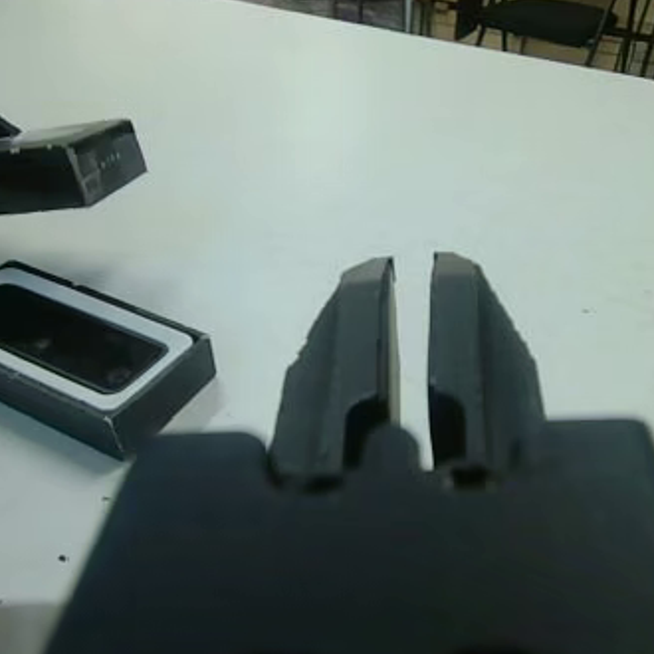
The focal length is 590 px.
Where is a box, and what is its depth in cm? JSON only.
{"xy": [109, 419], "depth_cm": 19.1}
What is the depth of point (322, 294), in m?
0.288
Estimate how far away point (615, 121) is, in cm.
52.6
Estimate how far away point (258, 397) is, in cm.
22.8
